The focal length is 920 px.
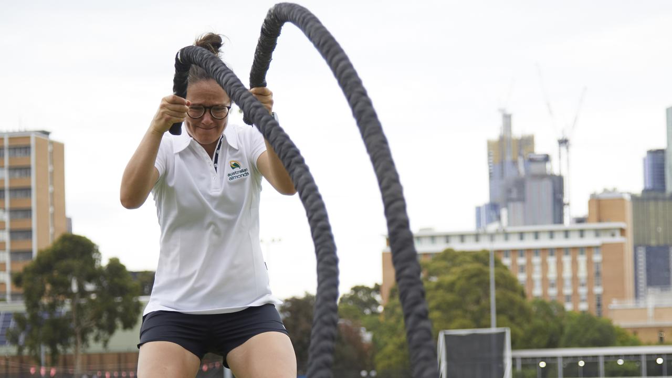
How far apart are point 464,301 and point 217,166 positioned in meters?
48.0

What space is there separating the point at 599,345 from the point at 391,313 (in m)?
20.7

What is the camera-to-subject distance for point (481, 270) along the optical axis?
50531 mm

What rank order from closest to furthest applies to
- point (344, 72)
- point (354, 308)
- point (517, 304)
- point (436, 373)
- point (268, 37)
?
point (436, 373) → point (344, 72) → point (268, 37) → point (517, 304) → point (354, 308)

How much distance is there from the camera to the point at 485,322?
4966 cm

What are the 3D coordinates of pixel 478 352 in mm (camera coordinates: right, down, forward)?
(3951, 4518, 25453)

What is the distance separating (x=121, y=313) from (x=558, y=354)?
2423 centimetres

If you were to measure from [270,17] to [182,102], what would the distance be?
0.37 meters

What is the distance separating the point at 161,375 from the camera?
265 cm

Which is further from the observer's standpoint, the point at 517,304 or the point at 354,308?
the point at 354,308

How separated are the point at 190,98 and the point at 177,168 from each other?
0.23m

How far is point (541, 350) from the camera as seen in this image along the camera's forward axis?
52500 mm

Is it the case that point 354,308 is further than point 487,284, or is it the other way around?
point 354,308

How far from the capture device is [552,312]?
66.4m

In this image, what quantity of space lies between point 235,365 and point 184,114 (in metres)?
0.80

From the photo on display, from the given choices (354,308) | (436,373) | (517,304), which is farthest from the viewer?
(354,308)

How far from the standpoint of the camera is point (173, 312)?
2775 millimetres

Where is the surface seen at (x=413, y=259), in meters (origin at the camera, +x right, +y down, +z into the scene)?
(0.13, 0.12, 1.51)

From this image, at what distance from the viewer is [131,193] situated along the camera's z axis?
2719 mm

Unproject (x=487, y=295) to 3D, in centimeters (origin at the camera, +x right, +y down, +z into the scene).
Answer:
(839, 590, 5072)

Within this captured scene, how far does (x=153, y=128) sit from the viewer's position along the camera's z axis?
2635mm

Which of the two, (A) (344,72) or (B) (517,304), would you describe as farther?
(B) (517,304)

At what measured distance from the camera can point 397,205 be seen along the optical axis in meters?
1.51
